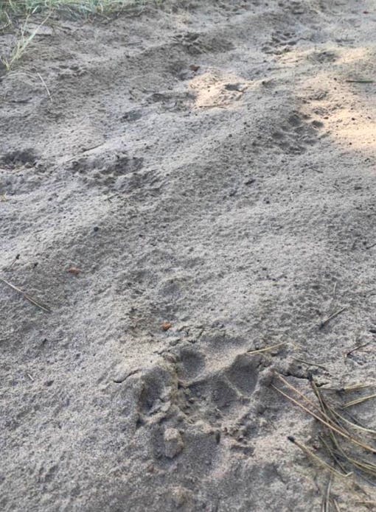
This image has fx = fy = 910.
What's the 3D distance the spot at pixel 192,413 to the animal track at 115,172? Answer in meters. 0.382
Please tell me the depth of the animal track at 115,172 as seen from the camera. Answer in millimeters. 1135
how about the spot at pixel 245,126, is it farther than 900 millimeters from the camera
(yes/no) Yes
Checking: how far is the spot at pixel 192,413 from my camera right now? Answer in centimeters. 86.5
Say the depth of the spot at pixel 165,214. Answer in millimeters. 1069
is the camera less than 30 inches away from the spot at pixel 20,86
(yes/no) No
